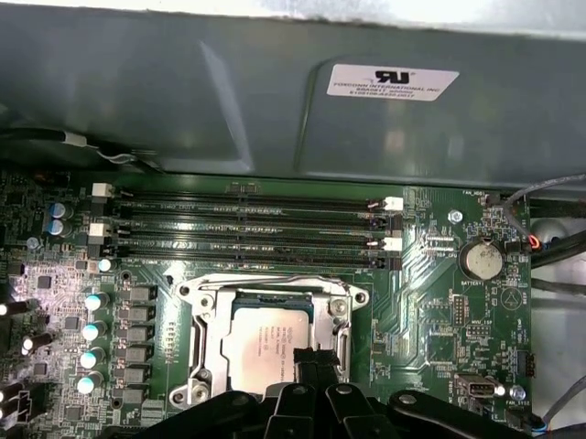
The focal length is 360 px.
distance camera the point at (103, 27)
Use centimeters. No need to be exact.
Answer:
Looks like 7 centimeters.
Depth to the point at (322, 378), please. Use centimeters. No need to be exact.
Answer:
Somewhere near 13 centimeters.
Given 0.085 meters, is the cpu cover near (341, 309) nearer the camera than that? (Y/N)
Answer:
N.
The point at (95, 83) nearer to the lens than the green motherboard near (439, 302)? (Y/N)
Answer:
Y.
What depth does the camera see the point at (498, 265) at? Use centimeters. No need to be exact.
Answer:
Looks like 19 centimeters.
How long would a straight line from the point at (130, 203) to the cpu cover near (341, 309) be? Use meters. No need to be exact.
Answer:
I'd say 0.13 meters.
